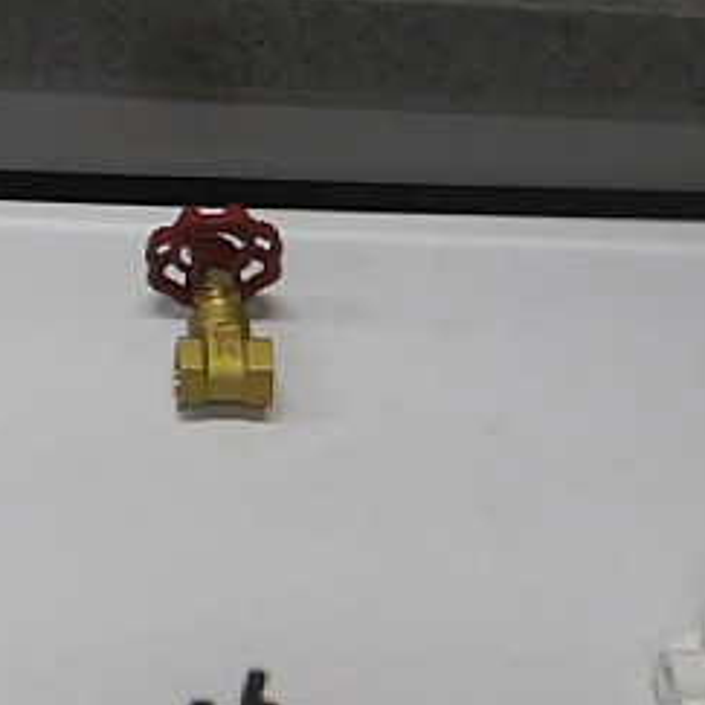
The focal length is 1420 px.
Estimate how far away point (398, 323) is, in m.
0.55
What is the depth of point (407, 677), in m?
0.43
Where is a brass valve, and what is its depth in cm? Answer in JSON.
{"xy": [213, 259], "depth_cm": 52.7}
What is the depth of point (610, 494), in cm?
49.4
